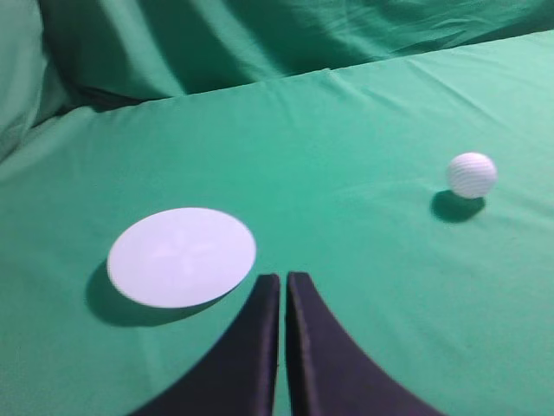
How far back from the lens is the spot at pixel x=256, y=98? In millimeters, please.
About 646 mm.
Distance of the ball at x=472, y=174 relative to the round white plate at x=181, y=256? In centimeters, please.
Looks like 24.9 cm.
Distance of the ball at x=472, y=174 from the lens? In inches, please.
The ball at x=472, y=174 sits about 14.0 in away.
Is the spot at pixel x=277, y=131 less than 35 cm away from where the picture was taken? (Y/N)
N
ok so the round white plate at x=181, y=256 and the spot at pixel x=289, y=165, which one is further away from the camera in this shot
The spot at pixel x=289, y=165 sits farther back.
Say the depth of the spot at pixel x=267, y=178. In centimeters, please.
I'd say 45.0 cm.
